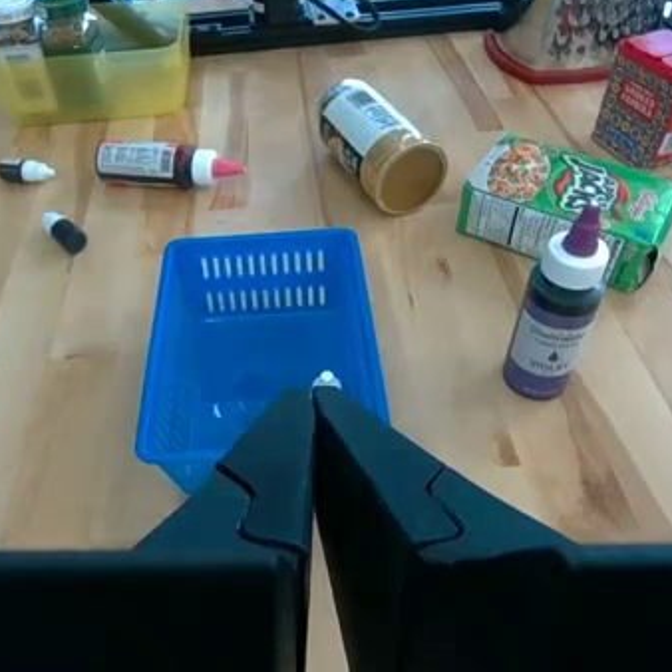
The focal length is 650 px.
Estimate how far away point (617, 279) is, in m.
0.401
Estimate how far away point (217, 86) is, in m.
0.651
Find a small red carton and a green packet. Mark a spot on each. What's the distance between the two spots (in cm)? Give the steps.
Small red carton: at (669, 74), depth ≈ 44.4 cm
Green packet: at (531, 185), depth ≈ 42.2 cm
Difference in the image plane ≈ 13.4 cm
Depth difference = 44.4 - 42.2 = 2.2 cm
Straight-line distance = √(difference in the image plane² + depth difference²) = √(13.4² + 2.2²) = 13.6 cm
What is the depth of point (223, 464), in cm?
7.6
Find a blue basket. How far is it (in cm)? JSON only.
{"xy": [261, 315], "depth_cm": 41.4}
